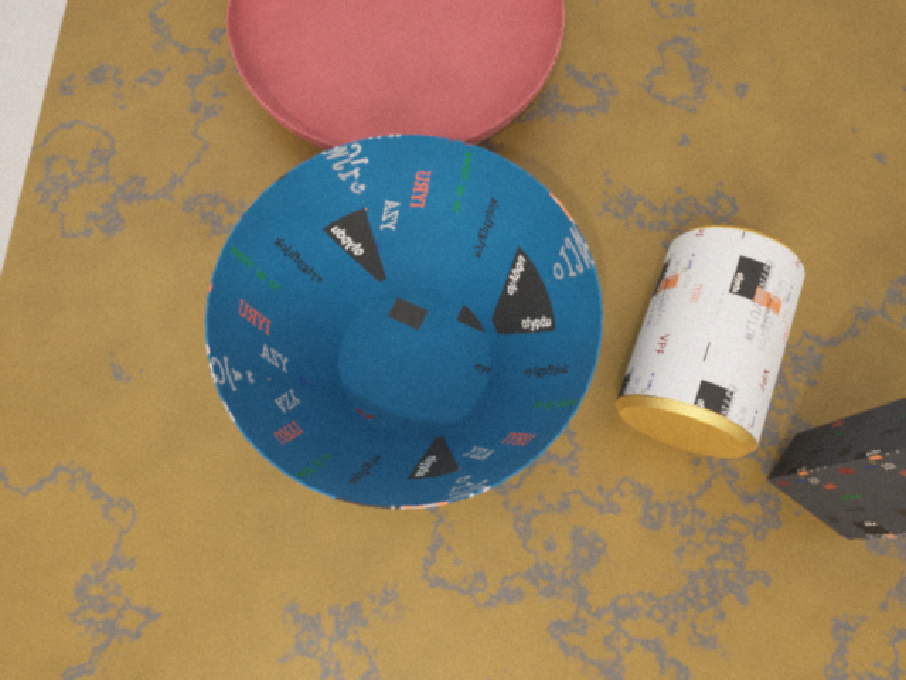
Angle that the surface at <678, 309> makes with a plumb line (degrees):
44
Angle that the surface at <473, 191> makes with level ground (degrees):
66
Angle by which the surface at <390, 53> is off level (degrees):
0
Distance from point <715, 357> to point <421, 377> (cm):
16.4
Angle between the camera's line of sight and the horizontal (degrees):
73
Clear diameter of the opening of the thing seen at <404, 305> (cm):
18.4
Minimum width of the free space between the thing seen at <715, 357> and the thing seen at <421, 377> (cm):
4.0
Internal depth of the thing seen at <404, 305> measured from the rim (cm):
9.2
